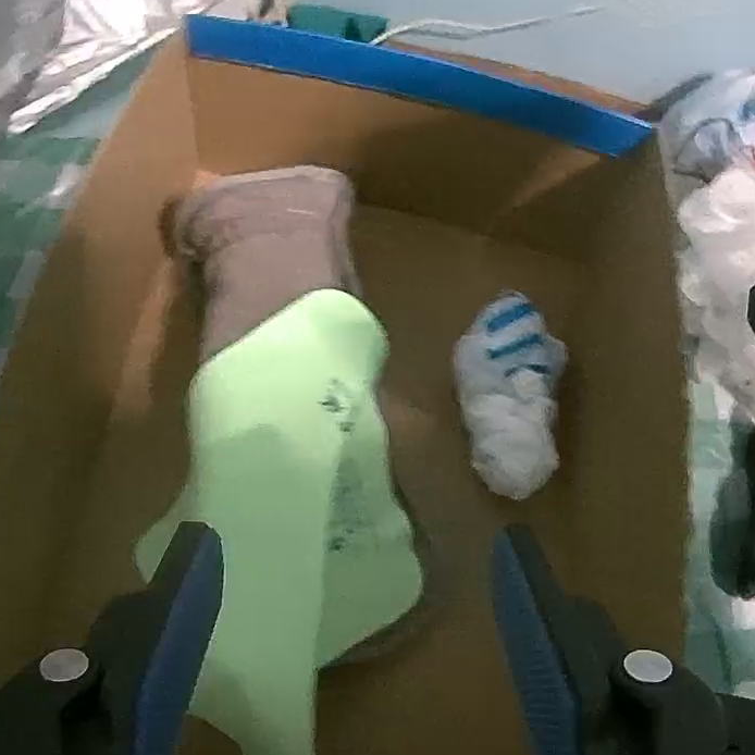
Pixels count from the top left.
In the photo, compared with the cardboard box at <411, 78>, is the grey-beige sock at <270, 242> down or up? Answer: down
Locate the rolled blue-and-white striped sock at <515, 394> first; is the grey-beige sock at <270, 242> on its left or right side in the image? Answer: left
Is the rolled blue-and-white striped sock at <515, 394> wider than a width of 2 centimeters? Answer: Yes.
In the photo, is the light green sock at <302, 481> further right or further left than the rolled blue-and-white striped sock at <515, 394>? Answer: left
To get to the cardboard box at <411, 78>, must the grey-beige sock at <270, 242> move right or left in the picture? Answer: right
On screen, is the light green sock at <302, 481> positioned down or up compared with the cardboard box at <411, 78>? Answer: down
